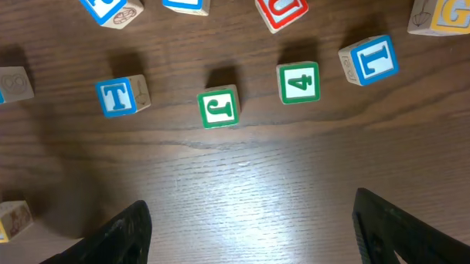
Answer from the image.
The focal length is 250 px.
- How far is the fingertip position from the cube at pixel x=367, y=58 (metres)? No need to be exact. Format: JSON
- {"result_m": 0.16}
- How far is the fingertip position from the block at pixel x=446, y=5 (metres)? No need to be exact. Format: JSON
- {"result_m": 0.20}
